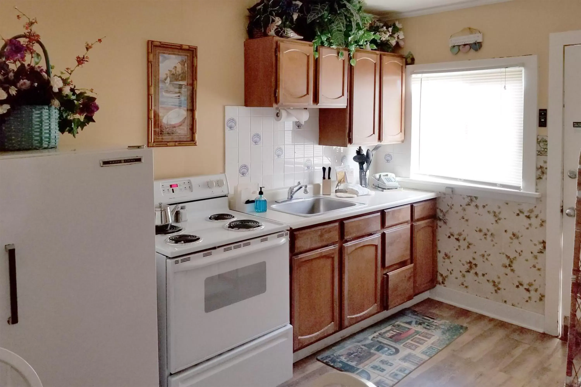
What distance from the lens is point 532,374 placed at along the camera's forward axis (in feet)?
9.52

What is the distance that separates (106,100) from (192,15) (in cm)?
78

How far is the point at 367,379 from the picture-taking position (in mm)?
2844

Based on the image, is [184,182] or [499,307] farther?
[499,307]

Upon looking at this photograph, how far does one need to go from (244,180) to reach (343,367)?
53.7 inches

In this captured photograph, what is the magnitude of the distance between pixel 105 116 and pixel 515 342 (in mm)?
3009

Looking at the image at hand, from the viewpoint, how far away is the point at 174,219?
9.21 ft

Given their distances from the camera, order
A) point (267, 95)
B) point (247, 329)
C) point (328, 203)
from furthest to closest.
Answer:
1. point (328, 203)
2. point (267, 95)
3. point (247, 329)

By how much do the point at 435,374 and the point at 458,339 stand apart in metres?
0.54

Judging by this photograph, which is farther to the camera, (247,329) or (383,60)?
(383,60)

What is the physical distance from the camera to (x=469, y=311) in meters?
3.86

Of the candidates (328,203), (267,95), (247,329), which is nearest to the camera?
(247,329)

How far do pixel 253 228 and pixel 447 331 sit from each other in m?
1.75

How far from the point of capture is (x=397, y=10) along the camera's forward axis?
12.8 ft

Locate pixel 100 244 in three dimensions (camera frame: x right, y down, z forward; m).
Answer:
(-0.74, 0.20, 1.90)

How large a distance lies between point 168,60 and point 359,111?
150 centimetres

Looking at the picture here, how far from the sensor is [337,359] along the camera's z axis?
3.10 metres

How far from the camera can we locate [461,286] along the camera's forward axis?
3951 mm

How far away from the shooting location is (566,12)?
3.20 meters

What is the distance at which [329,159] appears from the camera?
393 cm

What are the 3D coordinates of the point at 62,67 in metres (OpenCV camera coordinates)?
(-1.14, -0.63, 2.43)

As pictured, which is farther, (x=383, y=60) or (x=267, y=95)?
(x=383, y=60)

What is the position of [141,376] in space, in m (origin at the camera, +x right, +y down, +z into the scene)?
(-0.64, 0.78, 2.08)
